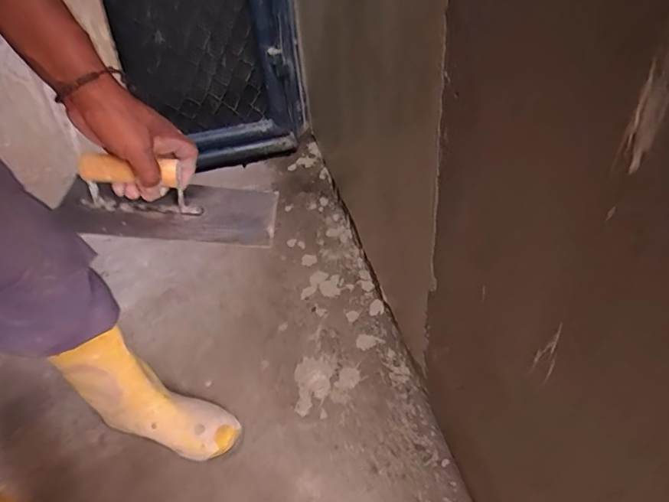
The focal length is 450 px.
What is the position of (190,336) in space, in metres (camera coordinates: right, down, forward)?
(-0.329, 0.195, 1.033)

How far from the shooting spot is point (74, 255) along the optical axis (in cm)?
59.8

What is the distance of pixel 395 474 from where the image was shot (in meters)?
0.773

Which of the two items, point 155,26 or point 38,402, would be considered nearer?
point 38,402

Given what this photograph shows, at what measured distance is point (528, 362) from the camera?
440mm

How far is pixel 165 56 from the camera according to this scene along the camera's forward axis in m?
1.384

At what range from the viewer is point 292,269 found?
1170 mm

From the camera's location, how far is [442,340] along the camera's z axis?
686 mm

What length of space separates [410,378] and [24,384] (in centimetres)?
82.0

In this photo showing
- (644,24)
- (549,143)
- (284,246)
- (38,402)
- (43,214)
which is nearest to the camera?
(644,24)

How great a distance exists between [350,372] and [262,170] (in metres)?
0.777

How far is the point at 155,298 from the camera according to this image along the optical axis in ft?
3.753

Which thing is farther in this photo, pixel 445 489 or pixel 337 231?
pixel 337 231

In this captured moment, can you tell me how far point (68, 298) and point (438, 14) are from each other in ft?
1.869

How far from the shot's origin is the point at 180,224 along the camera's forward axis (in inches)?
20.74

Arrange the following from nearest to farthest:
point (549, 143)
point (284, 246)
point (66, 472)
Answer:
point (549, 143) → point (66, 472) → point (284, 246)

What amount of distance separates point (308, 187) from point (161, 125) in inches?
37.68

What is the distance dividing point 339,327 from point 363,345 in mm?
72

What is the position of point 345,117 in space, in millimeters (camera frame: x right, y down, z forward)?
(26, -312, 1054)

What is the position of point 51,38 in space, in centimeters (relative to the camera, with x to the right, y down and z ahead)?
(-24.7, -18.5, 39.4)

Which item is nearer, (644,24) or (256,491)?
(644,24)

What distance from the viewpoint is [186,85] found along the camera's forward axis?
1.448 metres

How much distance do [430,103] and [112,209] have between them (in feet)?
1.305
